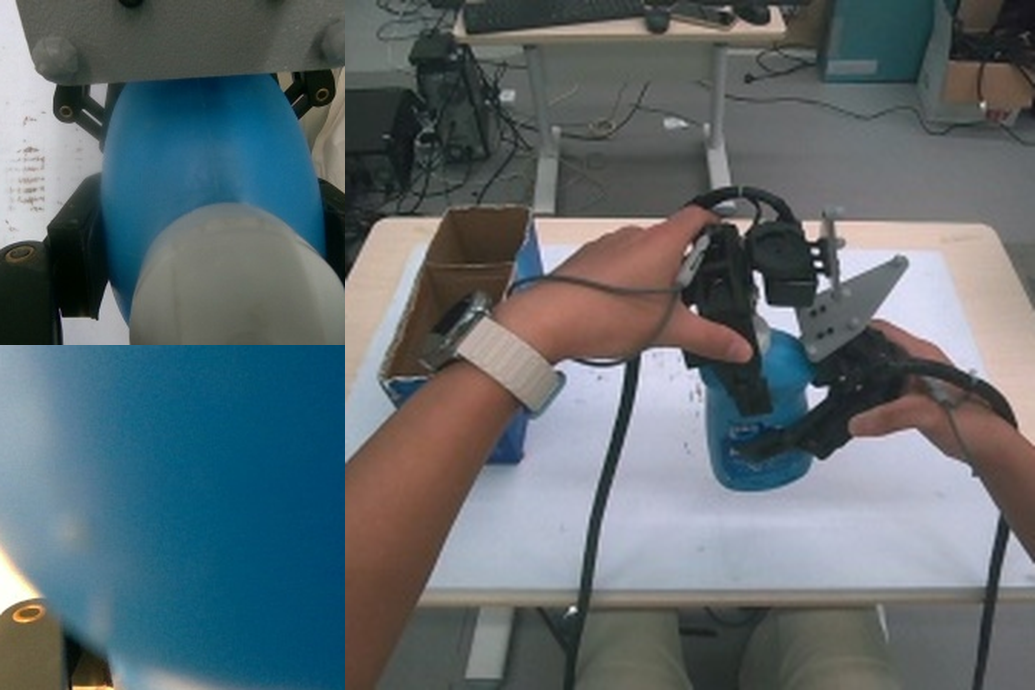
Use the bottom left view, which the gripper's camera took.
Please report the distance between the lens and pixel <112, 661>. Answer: Approx. 0.083 m
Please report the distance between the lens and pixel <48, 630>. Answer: Approx. 0.072 m
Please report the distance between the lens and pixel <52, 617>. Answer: Approx. 0.076 m
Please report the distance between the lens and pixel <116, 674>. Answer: Approx. 0.083 m
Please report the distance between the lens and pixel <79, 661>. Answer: Approx. 0.081 m
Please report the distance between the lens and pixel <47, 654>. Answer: Approx. 0.065 m
